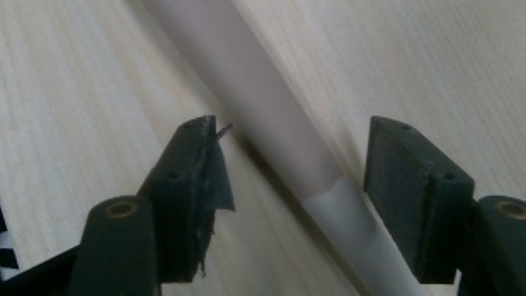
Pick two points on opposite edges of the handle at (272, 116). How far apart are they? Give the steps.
Physical size ≈ 1.8 cm
Edges: (248, 135), (297, 99)
Size in the image = √((297 - 248)² + (135 - 99)²) = 61 px
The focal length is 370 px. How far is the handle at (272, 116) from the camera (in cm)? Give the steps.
Depth = focal length · physical size / size in the image = 370 · 1.8 / 61 = 10.9 cm
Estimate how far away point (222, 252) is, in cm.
11.1
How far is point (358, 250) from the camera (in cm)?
10.0
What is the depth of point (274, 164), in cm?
10.8
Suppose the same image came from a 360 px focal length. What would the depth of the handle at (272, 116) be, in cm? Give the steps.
Depth = focal length · physical size / size in the image = 360 · 1.8 / 61 = 10.6 cm
